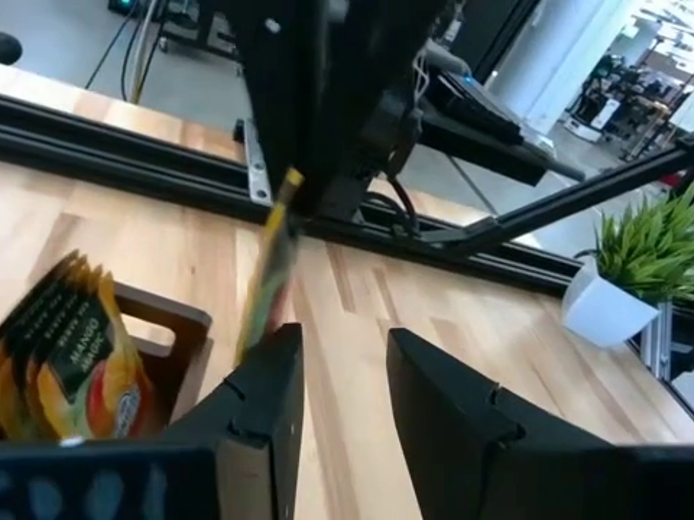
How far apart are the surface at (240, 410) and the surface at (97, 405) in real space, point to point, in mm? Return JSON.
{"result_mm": 142}
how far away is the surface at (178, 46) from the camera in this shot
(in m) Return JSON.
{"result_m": 3.280}
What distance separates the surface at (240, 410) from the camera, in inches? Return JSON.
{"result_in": 2.6}
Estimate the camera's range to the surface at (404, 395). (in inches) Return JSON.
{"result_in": 3.7}
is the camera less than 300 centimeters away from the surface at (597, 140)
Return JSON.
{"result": false}
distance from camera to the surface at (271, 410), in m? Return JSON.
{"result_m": 0.066}
